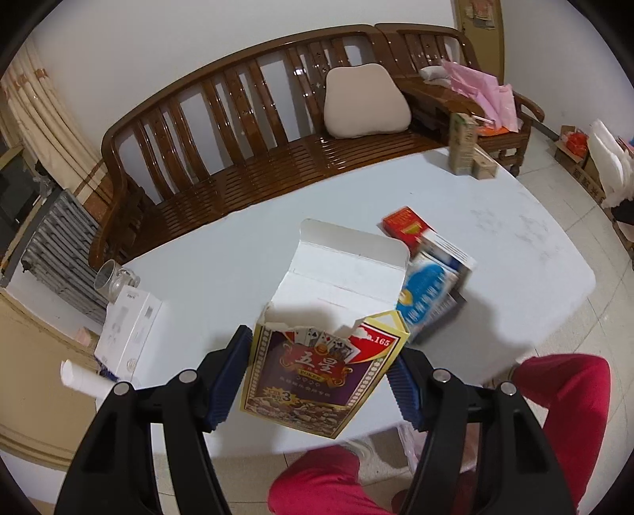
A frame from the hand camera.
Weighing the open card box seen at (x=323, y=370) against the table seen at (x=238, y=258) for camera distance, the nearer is the open card box.
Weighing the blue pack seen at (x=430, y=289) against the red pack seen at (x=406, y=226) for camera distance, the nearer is the blue pack.
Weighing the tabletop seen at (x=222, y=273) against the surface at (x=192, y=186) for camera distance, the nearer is the tabletop seen at (x=222, y=273).
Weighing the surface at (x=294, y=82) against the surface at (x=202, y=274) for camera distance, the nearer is the surface at (x=202, y=274).
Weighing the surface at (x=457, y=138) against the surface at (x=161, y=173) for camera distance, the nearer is the surface at (x=457, y=138).
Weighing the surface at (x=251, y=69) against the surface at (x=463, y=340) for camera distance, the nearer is the surface at (x=463, y=340).
